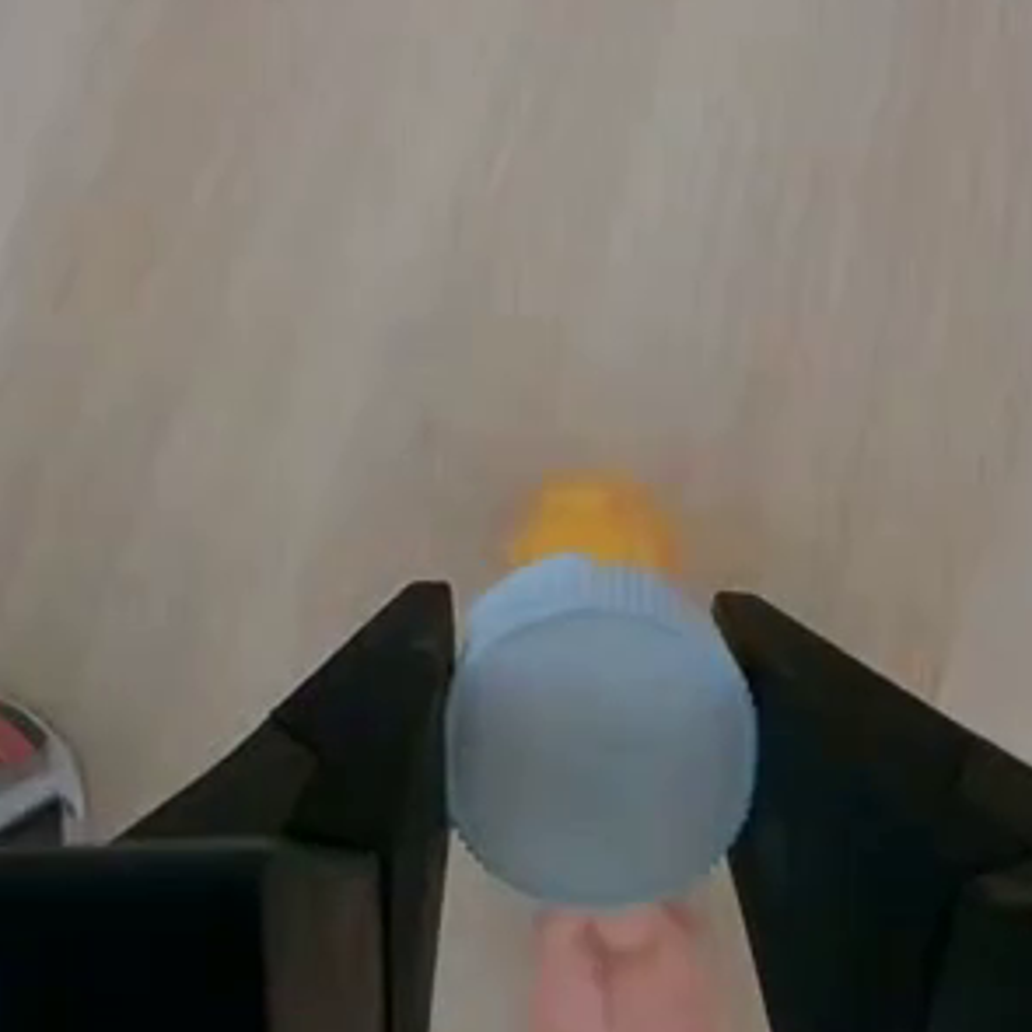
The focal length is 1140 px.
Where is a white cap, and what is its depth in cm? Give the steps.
Pixel: (599, 701)
Endpoints: (601, 564), (601, 907)
Apparent size = 907 − 564 = 343 px
Actual size ≈ 2.7 cm
Depth = focal length × actual size ÷ apparent size = 1140 × 2.7 ÷ 343 = 9.0 cm
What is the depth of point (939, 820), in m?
0.06
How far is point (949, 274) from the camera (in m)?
0.15
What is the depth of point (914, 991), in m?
0.06
